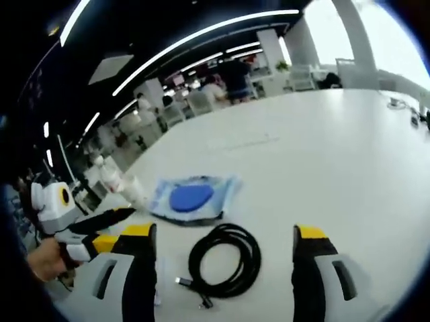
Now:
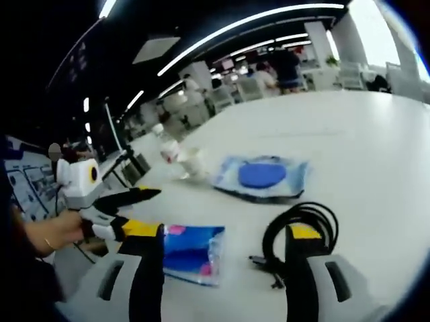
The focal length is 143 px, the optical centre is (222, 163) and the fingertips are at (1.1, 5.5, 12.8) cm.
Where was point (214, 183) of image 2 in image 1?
[150, 209]
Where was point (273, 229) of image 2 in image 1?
[198, 251]
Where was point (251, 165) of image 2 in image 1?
[182, 187]
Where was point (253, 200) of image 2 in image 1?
[181, 224]
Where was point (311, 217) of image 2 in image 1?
[229, 238]
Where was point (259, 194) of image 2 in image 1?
[185, 218]
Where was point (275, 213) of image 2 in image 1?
[199, 236]
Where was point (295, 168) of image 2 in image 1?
[223, 186]
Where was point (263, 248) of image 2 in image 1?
[190, 270]
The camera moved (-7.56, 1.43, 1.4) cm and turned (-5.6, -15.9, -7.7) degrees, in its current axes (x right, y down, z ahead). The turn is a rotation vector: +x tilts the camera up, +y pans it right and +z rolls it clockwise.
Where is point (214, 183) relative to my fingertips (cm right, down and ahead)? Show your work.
Match in image 1: (150, 209)
Lens distortion: too large to triangulate
Estimated depth ≈ 32.9 cm
Right of the camera = (x − centre x) × depth / focal length = (214 − 222) × 32.9 / 143 = -1.8 cm
Down from the camera = (y − centre y) × depth / focal length = (183 − 163) × 32.9 / 143 = 4.6 cm
From the fingertips = (right, down, depth) − fingertips = (-1.8, 4.6, 32.9) − (1.1, 5.5, 12.8) = (-2.9, -0.9, 20.1) cm
Between the fingers? no
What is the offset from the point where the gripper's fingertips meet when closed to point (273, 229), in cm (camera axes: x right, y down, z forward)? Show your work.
Match in image 1: (198, 251)
Lens distortion: too large to triangulate
Estimated depth ≈ 18.5 cm
Right of the camera ≈ 7.6 cm
Down from the camera ≈ 9.6 cm
From the fingertips = (right, down, depth) − fingertips = (7.6, 9.6, 18.5) − (1.1, 5.5, 12.8) = (6.5, 4.1, 5.7) cm
Between the fingers? no
